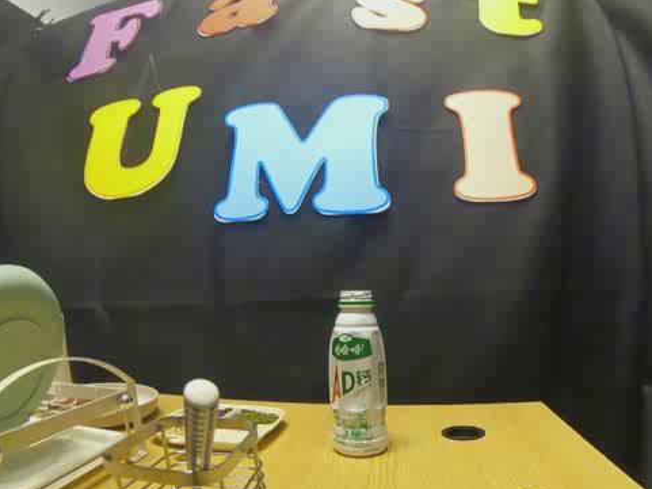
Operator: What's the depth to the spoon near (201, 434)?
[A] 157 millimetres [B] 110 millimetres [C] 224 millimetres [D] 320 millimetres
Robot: A
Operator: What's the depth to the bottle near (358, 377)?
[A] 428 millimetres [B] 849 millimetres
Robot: A
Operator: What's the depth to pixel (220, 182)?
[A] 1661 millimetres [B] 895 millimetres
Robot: B
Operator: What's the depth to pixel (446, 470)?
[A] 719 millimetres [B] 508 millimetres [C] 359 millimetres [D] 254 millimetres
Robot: C
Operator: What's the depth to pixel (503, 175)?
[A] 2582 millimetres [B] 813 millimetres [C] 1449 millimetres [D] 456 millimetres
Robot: B
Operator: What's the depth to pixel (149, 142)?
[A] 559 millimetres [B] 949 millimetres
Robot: B
